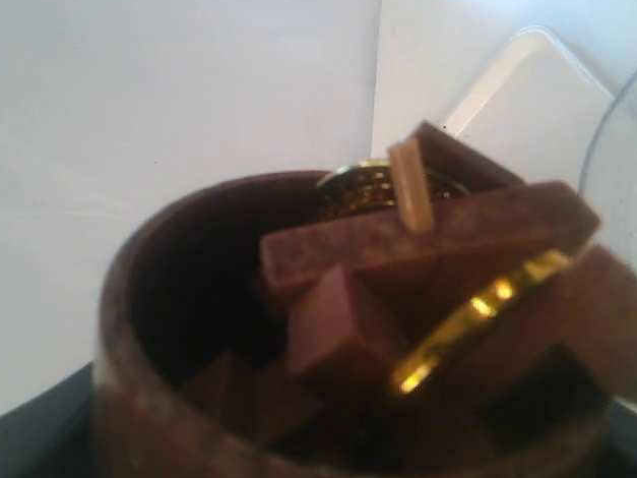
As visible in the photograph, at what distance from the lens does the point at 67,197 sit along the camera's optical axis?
38.8cm

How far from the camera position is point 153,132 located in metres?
0.43

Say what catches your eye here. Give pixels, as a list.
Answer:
- wooden cup (129, 331)

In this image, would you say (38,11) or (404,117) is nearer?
(38,11)

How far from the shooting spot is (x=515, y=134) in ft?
1.17

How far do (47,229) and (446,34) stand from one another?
38.3 cm

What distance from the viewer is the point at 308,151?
51.0 centimetres

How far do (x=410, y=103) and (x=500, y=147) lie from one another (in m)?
0.15

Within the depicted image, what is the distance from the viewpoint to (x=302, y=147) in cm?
50.7

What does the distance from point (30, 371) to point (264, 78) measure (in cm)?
32.9

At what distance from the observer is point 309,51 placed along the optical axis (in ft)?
1.77

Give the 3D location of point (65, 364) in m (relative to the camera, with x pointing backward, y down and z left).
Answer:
(-0.367, 0.090, 0.182)

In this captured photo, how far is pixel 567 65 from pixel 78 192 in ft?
1.20

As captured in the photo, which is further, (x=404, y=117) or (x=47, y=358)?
(x=404, y=117)

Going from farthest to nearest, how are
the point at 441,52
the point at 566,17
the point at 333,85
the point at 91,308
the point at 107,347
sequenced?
the point at 333,85 → the point at 441,52 → the point at 91,308 → the point at 566,17 → the point at 107,347

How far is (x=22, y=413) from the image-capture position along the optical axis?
0.234 feet

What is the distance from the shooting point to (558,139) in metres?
0.32

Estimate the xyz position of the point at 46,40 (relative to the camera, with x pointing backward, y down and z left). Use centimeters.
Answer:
(-40.6, -16.3, 22.3)
